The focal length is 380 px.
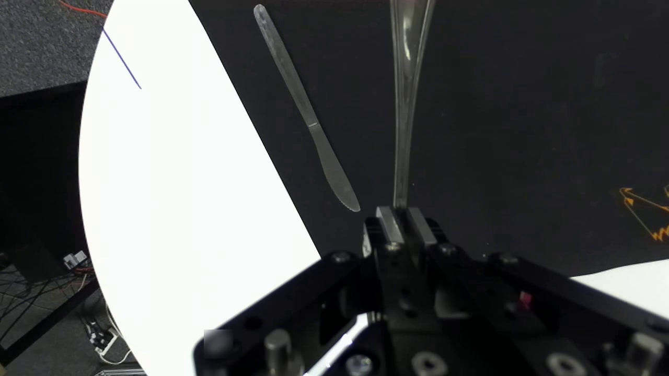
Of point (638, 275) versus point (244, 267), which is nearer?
point (638, 275)

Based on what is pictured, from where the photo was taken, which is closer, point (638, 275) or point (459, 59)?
point (459, 59)

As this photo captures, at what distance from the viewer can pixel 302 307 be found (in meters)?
0.099

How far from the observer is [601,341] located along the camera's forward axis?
0.097m

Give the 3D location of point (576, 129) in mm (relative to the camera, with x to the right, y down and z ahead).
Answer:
(194, -49, 307)

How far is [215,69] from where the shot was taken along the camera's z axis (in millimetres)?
366

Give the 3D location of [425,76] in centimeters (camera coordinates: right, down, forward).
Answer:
(7.5, -9.5, 31.8)

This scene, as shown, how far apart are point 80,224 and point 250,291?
83.4cm

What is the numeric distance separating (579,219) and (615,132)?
0.081m

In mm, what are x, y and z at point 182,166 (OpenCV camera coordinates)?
(-171, -27, 428)

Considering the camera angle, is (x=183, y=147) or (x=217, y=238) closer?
(x=183, y=147)

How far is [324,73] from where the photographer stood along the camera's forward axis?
1.110ft

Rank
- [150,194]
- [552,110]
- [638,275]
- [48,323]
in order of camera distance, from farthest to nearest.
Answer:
[48,323] → [150,194] → [638,275] → [552,110]

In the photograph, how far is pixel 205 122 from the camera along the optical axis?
1.302ft

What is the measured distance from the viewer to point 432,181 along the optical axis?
0.358m

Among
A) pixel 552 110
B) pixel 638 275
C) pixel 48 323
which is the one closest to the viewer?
pixel 552 110

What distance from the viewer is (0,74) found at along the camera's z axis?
1.368m

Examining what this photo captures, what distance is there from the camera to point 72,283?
5.506 ft

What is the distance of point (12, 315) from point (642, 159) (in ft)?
7.695

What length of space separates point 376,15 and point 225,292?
0.377m

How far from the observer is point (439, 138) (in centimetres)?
33.8

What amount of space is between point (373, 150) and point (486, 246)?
0.482ft

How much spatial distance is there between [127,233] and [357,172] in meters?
0.326
